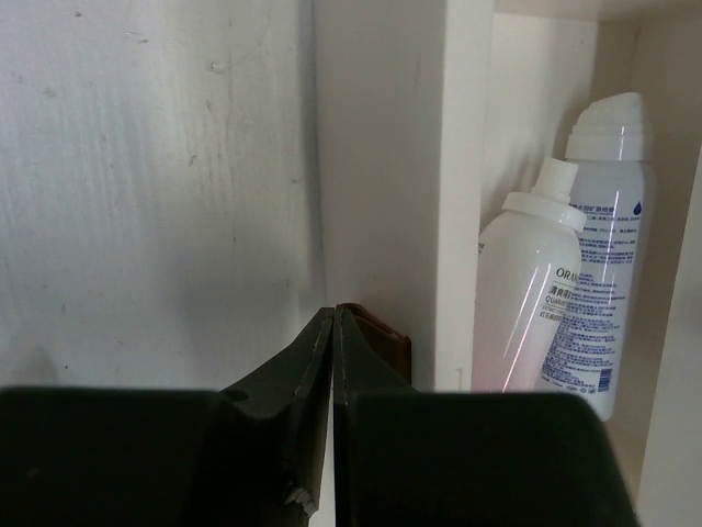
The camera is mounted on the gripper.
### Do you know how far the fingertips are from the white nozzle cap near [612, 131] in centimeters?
14.1 cm

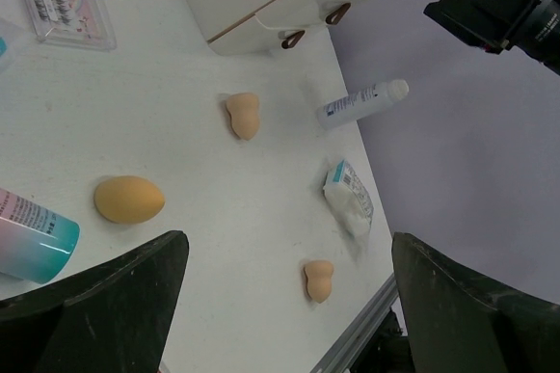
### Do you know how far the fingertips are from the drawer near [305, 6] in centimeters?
36.3 cm

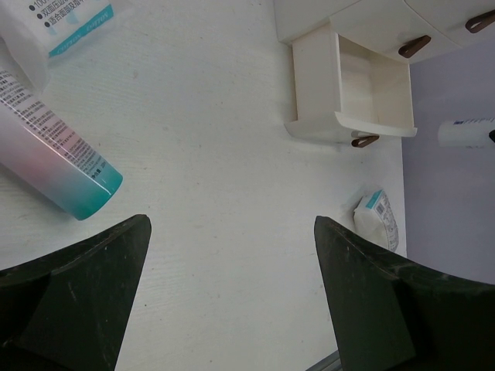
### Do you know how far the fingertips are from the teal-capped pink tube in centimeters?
12.9 cm

